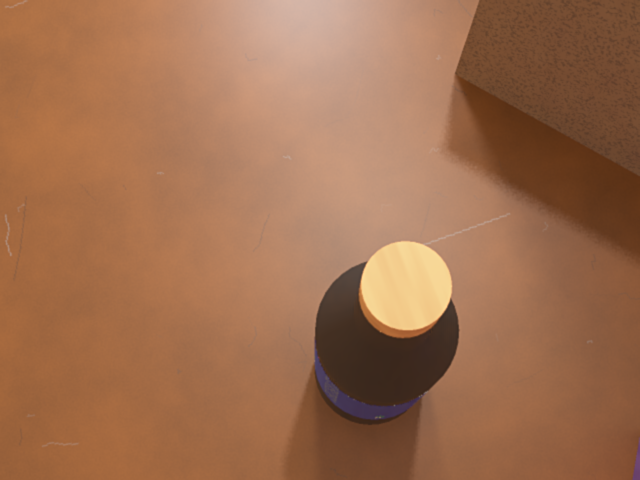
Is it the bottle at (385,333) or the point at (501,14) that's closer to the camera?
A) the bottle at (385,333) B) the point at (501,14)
A

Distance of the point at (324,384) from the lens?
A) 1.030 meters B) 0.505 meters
B

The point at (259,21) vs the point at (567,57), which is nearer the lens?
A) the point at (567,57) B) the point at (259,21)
A

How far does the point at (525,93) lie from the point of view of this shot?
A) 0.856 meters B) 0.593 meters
B

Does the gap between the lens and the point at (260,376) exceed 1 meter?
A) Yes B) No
B

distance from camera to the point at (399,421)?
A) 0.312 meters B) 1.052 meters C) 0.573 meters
C

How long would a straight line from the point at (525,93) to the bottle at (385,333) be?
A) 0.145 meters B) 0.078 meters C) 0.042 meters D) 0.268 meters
D

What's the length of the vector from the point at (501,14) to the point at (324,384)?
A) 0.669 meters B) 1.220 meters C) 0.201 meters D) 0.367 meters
C

